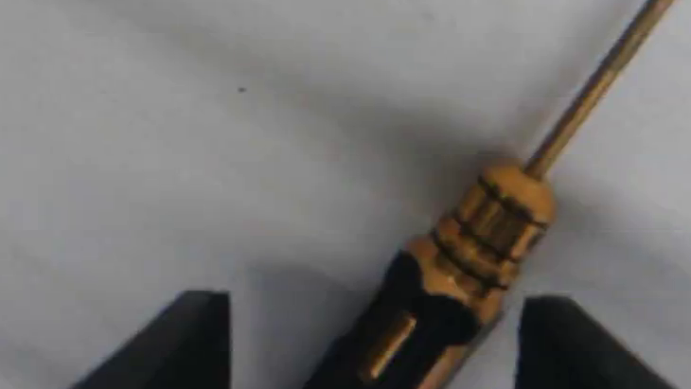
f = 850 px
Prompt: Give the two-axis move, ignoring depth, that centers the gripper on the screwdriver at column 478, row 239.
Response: Right: 1.5 cm and up: 1.4 cm

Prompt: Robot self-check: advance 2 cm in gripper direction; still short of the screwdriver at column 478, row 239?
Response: No

